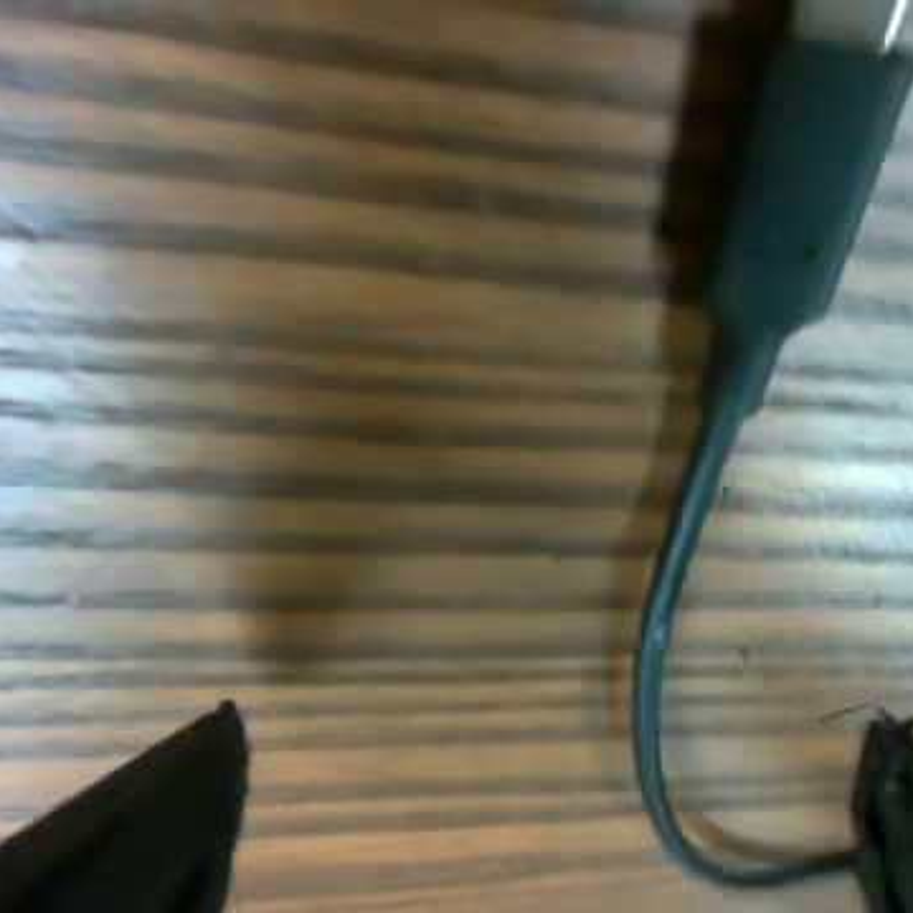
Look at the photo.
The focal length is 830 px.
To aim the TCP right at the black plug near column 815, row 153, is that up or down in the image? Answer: up
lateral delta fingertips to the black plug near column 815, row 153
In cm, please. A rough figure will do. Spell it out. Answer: two centimetres right
